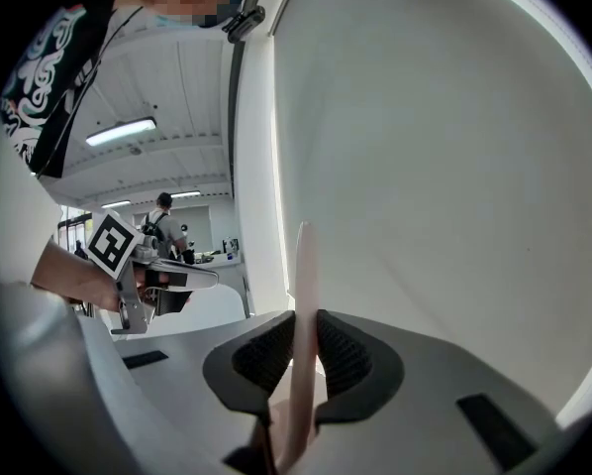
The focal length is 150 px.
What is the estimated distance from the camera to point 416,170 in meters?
0.137

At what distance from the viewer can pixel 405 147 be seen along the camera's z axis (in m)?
0.143

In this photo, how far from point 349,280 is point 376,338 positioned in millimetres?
231

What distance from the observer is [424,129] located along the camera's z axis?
114mm

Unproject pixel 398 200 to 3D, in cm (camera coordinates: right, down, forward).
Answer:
(13.3, -4.8, 16.8)

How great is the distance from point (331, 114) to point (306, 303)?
356 mm

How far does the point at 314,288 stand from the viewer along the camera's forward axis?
110mm

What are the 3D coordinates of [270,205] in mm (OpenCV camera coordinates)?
(-114, -141, 660)

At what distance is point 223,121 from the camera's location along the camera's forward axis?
6.275ft

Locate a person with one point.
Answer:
(165, 224)

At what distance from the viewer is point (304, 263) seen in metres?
0.117

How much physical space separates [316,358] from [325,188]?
310 millimetres

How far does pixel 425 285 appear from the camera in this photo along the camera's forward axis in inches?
5.57

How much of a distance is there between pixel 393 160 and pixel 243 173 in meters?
0.608

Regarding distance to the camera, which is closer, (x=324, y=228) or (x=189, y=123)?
(x=324, y=228)

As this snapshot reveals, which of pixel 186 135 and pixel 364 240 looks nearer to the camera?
pixel 364 240

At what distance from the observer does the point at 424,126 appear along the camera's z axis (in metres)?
0.113

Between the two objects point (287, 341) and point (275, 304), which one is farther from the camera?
point (275, 304)
